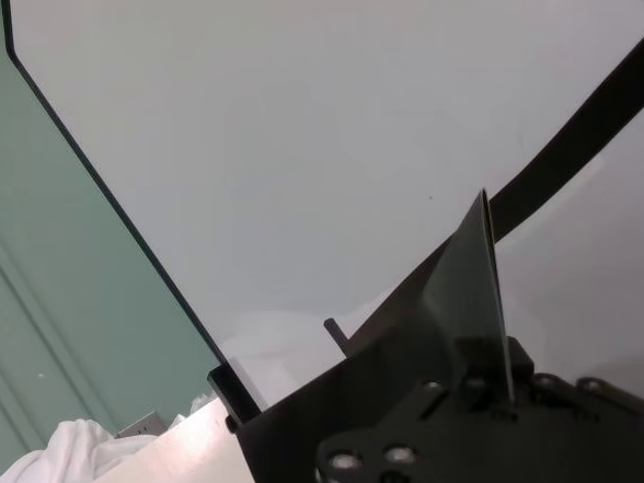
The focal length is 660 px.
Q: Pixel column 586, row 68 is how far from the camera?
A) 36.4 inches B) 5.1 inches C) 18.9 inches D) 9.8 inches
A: D) 9.8 inches
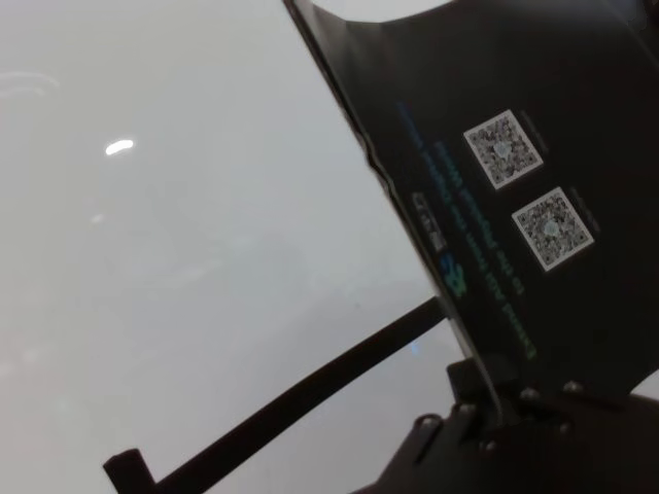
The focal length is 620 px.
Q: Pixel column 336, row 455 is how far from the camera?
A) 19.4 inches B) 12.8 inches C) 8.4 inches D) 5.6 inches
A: B) 12.8 inches
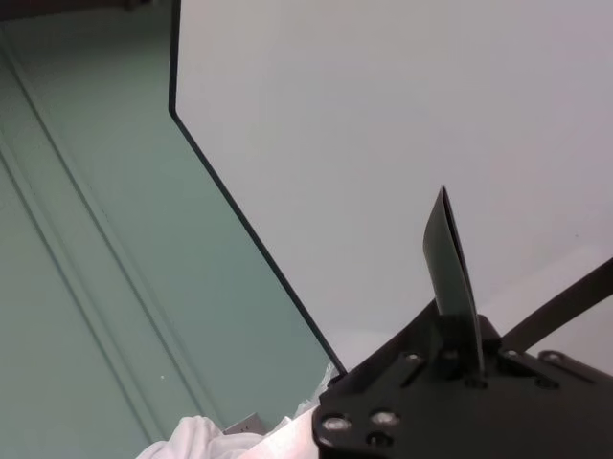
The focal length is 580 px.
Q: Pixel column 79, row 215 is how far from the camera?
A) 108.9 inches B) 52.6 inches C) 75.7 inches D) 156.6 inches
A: C) 75.7 inches
